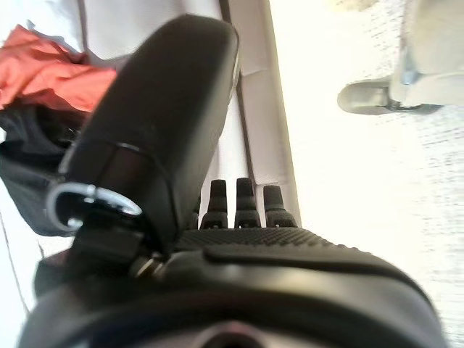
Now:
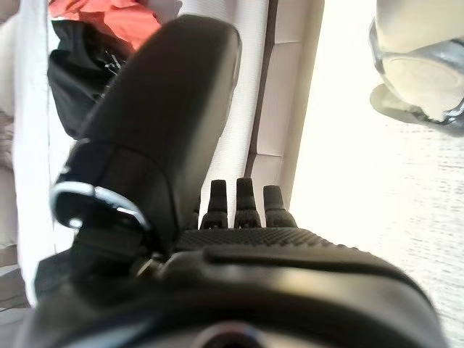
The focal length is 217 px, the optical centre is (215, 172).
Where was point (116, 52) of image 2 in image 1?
[79, 124]
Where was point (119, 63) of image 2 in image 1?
hidden
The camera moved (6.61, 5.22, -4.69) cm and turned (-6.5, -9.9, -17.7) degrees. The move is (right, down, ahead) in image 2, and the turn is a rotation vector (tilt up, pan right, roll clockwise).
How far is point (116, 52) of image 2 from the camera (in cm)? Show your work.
Match in image 1: (79, 124)
Lens distortion: small
Corrected for the turn = (79, 124) rotated by (6.5, 9.9, 17.7) degrees = (145, 70)
Disparity in x = 145 - 116 = 29 px
Pixels from centre = 145 - 215 = -70 px
Depth = (focal length * move right - pixels from centre * move ahead) / disparity = (217 * 6.61 - (-70) * (-4.69)) / 29 = (1434.37 - 328.3) / 29 = 1106.07 / 29 = 38.1 cm
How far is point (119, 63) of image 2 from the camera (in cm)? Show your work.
Match in image 1: hidden, so can't triangulate
Estimated depth: about 37.6 cm
